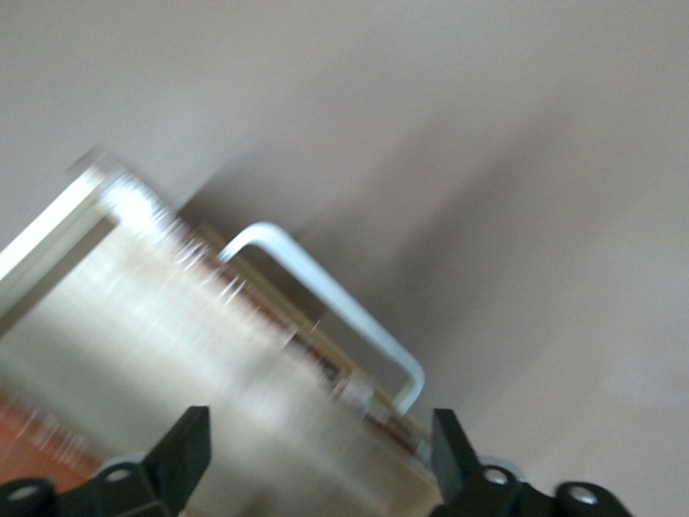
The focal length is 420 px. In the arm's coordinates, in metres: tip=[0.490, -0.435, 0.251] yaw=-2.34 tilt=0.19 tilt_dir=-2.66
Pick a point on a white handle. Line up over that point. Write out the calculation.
White handle: pixel (266, 236)
Spot straight below the gripper: (305, 349)
Gap right in the picture ≈ -0.022 m
Gap up in the picture ≈ 0.058 m
Picture right, in the arm's axes = (cos(yaw), sin(yaw)) = (cos(-2.34), sin(-2.34)) = (-0.696, -0.718)
Picture up, in the arm's axes = (-sin(yaw), cos(yaw)) = (0.718, -0.696)
Move = gap right · picture right + gap up · picture up = -0.022 · (-0.696, -0.718) + 0.058 · (0.718, -0.696) = (0.057, -0.025) m
Goal = tip + move = (0.490, -0.435) + (0.057, -0.025) = (0.547, -0.460) m
Length of the move = √(0.057² + (-0.025)²) = 0.062 m
Lined up to begin with (within 0.02 m)? 0.062 ≥ 0.02, so no
